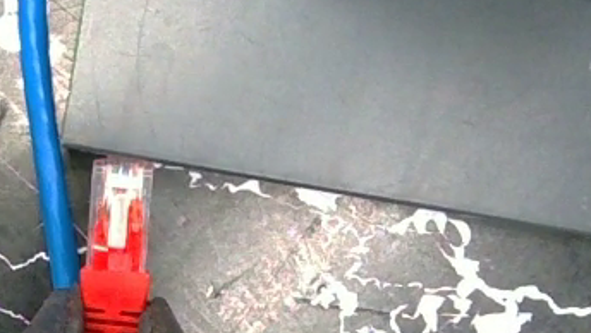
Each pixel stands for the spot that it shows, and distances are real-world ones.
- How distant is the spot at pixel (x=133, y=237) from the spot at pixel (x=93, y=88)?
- approximately 29 mm
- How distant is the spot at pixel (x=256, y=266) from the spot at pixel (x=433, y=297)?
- approximately 41 mm
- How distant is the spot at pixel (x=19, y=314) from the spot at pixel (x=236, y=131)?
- approximately 63 mm
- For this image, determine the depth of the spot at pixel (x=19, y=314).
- approximately 151 mm
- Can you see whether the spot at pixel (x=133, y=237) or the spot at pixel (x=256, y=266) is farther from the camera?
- the spot at pixel (x=256, y=266)
